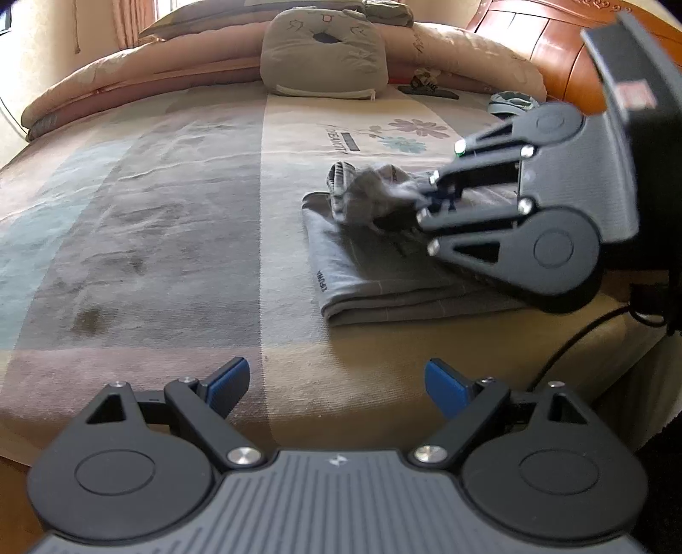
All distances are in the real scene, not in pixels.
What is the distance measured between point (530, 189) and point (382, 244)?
12.9 cm

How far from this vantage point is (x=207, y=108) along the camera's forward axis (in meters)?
0.547

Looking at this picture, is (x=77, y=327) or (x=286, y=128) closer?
(x=77, y=327)

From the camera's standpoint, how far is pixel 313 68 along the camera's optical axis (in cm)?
57.8

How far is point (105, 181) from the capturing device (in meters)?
0.337

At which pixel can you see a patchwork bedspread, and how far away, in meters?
[170, 205], 0.291 meters

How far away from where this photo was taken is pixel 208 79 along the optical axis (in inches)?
28.35

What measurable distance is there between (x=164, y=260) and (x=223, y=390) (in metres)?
0.174

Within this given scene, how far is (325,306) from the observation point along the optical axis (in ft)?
0.658

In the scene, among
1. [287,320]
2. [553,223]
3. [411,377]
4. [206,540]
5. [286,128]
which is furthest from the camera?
[286,128]

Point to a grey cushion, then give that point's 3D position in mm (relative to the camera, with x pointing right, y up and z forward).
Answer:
(323, 56), at (-32, 524, 582)

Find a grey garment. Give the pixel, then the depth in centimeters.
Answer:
(375, 272), 22.2 centimeters

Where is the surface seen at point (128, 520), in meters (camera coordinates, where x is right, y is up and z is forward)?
(-0.037, -0.041, 0.035)

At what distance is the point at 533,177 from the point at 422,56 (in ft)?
2.951

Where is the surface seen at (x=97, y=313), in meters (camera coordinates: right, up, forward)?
(-0.189, -0.020, 0.197)

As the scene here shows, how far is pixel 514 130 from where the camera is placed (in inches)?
5.89

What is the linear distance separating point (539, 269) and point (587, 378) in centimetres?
19.5

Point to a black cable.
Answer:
(567,345)

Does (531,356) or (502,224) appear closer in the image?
(502,224)

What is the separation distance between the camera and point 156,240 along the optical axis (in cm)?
25.5

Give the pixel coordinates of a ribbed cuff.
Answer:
[339,186]

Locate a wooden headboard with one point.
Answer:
[550,46]

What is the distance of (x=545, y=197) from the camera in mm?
119
